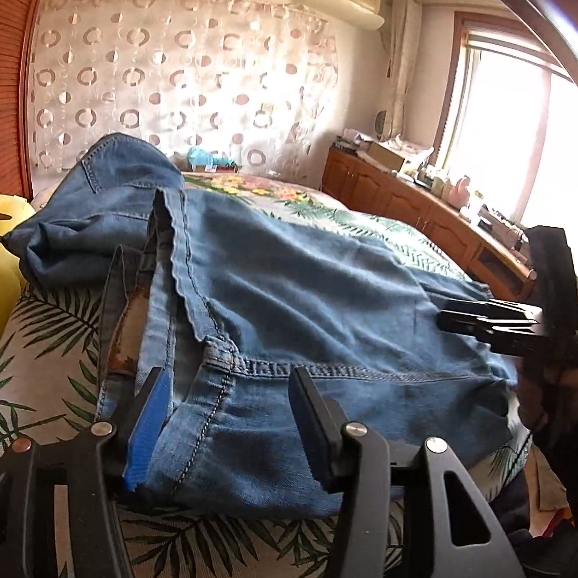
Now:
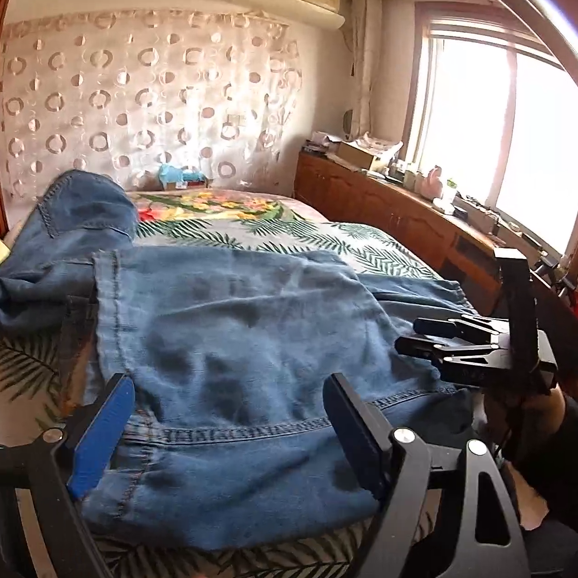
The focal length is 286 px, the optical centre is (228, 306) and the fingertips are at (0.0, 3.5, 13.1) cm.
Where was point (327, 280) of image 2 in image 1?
[377, 263]
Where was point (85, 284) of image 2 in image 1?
[137, 237]
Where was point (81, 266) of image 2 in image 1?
[132, 220]
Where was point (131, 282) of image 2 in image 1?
[197, 218]
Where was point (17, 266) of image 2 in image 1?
[58, 215]
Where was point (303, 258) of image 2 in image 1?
[354, 239]
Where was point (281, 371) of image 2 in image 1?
[344, 333]
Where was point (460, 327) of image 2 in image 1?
[496, 309]
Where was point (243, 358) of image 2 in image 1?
[308, 314]
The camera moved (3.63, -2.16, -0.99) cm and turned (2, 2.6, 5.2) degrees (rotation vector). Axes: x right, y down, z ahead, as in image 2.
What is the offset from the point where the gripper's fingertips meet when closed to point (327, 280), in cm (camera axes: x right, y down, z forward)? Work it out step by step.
Same point in image 1: (377, 263)
Lens distortion: too large to triangulate
Depth ≈ 27.7 cm
Right of the camera ≈ 10.1 cm
Down from the camera ≈ -2.6 cm
Offset = (right, down, depth) − fingertips = (10.1, -2.6, 27.7) − (0.0, 3.5, 13.1) = (10.1, -6.1, 14.6) cm
Between the fingers? no
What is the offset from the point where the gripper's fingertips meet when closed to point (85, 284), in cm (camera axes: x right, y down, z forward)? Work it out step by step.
Same point in image 1: (137, 237)
Lens distortion: too large to triangulate
Depth ≈ 22.2 cm
Right of the camera ≈ -12.2 cm
Down from the camera ≈ -1.9 cm
Offset = (right, down, depth) − fingertips = (-12.2, -1.9, 22.2) − (0.0, 3.5, 13.1) = (-12.2, -5.4, 9.1) cm
Between the fingers? no
